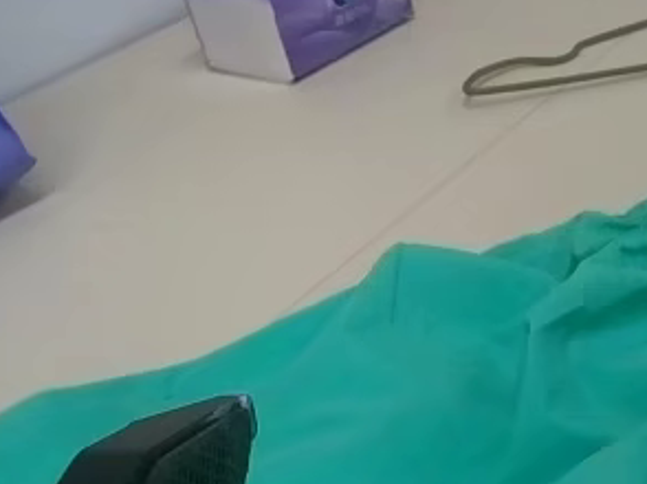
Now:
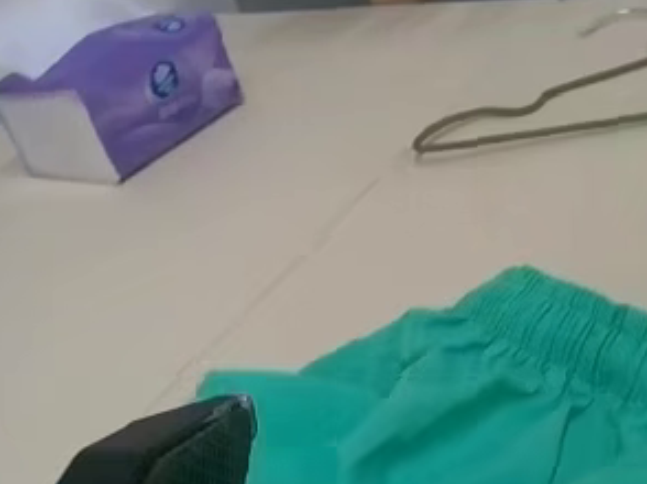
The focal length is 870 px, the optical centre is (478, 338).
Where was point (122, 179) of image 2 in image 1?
[295, 79]
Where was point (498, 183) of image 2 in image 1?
out of view
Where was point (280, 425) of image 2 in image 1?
[461, 301]
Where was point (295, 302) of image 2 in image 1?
[463, 202]
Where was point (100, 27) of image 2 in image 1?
out of view
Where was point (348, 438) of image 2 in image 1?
[524, 316]
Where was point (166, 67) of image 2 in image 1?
out of view
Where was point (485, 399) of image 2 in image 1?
out of view
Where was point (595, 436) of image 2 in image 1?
out of view
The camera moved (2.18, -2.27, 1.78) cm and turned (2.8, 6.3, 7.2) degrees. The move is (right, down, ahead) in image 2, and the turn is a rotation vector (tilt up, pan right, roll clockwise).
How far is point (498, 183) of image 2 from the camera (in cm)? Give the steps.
Same point in image 1: out of view, so can't triangulate
Depth by eye ≈ 41.7 cm
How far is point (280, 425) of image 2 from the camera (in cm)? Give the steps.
Same point in image 1: (461, 301)
Lens distortion: small
Without the rotation = (461, 301) rotated by (-2.8, -6.3, -7.2) degrees = (363, 352)
Shift in x = 363 − 280 = 83 px
Pixels from centre = 363 − 478 = -115 px
Depth = (focal length × move right − pixels from centre × move ahead) / shift = (870 × 2.18 − (-115) × 1.78) / 83 = (1896.6 − (-204.7)) / 83 = 2101.3 / 83 = 25.3 cm
